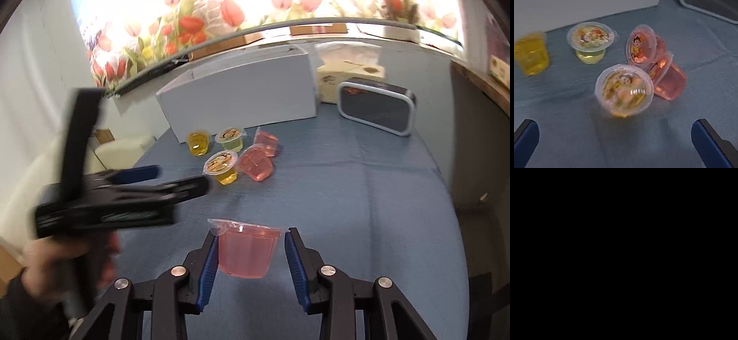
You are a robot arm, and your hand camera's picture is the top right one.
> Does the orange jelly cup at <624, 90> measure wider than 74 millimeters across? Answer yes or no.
no
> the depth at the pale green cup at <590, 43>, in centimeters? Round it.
18 centimeters
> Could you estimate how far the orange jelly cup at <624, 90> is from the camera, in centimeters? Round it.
15 centimeters
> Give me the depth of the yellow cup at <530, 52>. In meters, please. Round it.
0.17 meters
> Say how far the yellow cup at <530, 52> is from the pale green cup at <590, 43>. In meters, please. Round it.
0.06 meters
